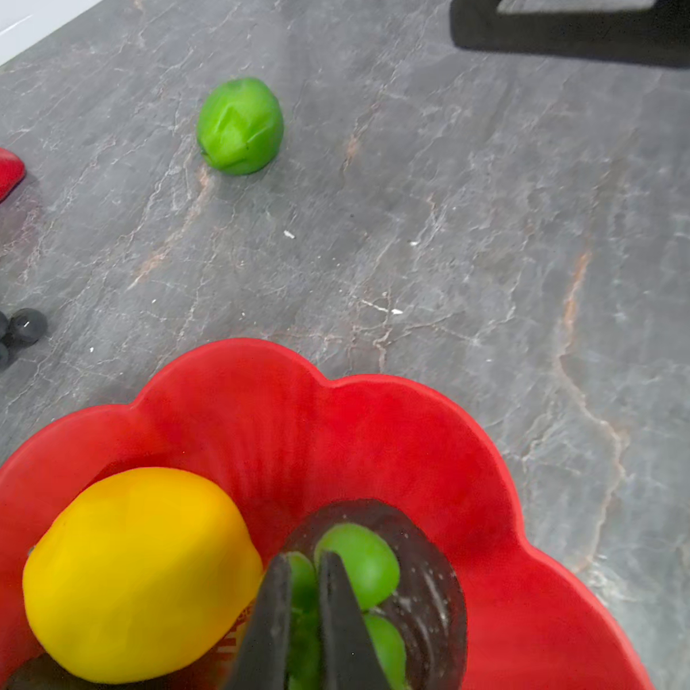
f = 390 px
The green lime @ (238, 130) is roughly 5.9 cm across.
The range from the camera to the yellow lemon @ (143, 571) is 12.9 cm.
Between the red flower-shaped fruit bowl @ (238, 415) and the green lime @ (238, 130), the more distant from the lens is the green lime.
